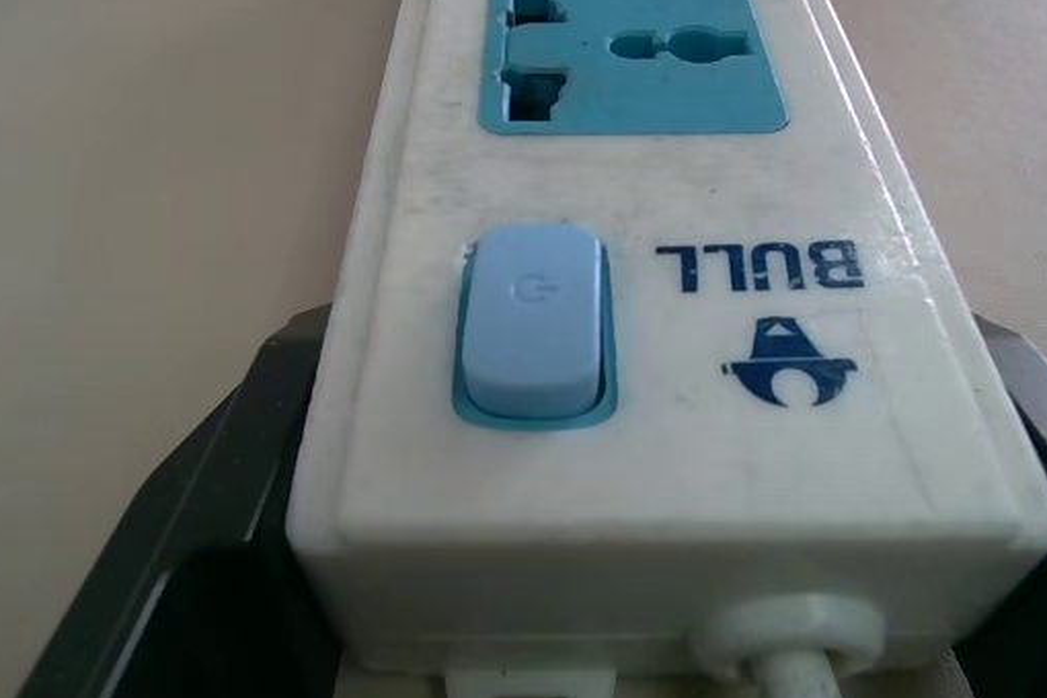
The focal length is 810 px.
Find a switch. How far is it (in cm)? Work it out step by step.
Pixel: (532, 323)
Endpoints: (464, 322), (602, 322)
Span in pixels = 602 - 464 = 138 px
Physical span ≈ 1.1 cm
Distance from the camera = focal length · physical span / span in pixels = 810 · 1.1 / 138 = 6.5 cm
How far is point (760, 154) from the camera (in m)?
0.082
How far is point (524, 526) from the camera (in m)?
0.058
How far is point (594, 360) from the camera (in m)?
0.064
